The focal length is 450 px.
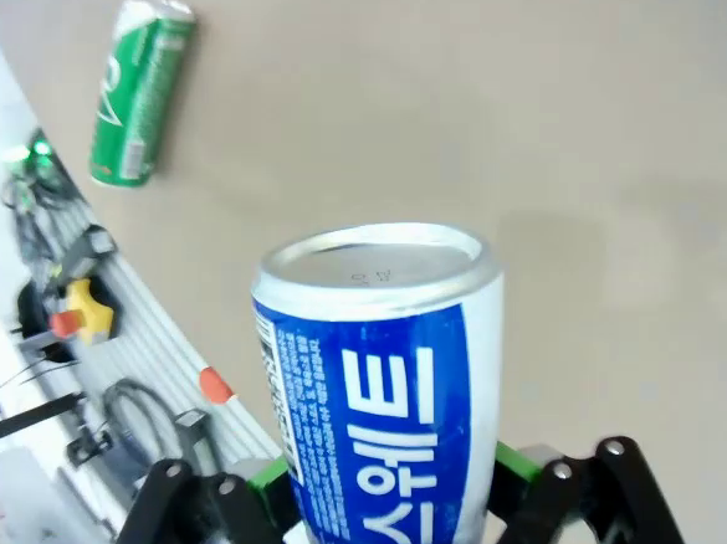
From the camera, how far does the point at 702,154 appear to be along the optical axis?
0.142 m

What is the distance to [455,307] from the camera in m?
0.078

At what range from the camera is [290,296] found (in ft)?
0.270

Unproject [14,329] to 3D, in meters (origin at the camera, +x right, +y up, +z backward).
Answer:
(-0.803, -0.132, -0.817)

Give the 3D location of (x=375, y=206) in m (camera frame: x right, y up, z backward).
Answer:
(0.006, 0.033, -0.231)

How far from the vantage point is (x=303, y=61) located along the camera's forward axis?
229 mm

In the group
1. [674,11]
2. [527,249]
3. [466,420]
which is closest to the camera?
[466,420]

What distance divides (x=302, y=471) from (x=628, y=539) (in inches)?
2.99

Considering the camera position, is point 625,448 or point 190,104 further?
point 190,104

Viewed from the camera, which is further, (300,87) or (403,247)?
(300,87)

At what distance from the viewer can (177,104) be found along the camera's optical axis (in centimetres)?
29.2

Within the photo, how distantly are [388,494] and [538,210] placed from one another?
0.145 metres

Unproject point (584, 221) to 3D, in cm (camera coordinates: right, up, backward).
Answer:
(9.6, 2.2, -17.9)

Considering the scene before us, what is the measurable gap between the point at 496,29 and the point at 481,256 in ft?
0.452

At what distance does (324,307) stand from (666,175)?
159 millimetres

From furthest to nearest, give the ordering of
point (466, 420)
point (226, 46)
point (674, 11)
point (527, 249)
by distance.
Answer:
point (226, 46), point (527, 249), point (674, 11), point (466, 420)

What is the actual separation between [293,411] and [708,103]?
0.188m

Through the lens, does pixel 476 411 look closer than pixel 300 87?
Yes

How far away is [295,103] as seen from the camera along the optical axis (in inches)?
9.45

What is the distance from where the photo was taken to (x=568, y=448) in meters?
0.209

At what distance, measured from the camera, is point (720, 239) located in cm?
14.7

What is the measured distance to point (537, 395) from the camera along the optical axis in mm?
212

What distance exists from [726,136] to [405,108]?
149 mm
